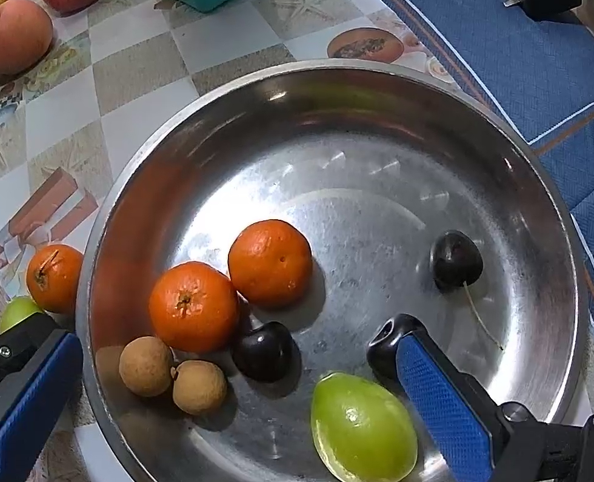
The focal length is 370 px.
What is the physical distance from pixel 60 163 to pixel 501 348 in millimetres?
278

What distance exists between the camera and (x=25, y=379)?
69 millimetres

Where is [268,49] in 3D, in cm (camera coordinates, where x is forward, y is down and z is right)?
(22.1, -12.5, -1.5)

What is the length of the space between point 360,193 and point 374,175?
1.3 centimetres

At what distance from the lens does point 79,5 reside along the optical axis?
252 millimetres

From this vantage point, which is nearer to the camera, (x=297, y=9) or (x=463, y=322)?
(x=463, y=322)

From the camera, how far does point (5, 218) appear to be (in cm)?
19.4

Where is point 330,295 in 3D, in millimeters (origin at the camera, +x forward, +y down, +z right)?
(173, 26, 16)

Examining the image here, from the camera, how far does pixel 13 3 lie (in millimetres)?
193

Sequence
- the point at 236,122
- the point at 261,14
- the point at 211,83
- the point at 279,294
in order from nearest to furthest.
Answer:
the point at 279,294, the point at 236,122, the point at 211,83, the point at 261,14

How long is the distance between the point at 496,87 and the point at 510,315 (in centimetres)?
14.3

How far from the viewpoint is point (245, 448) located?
5.96 inches

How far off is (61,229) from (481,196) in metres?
0.24

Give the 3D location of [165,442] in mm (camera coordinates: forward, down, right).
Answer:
(138, 90, -54)

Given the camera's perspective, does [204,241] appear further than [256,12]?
No

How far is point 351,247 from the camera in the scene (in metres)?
0.18

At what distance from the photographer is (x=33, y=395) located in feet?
0.22

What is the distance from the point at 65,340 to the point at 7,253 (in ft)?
0.51

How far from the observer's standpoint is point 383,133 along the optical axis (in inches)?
7.45

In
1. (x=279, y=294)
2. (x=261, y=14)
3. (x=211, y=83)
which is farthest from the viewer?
(x=261, y=14)

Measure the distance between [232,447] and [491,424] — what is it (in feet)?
0.40

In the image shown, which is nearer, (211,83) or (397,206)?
(397,206)

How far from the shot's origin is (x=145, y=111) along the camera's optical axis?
20.9 centimetres
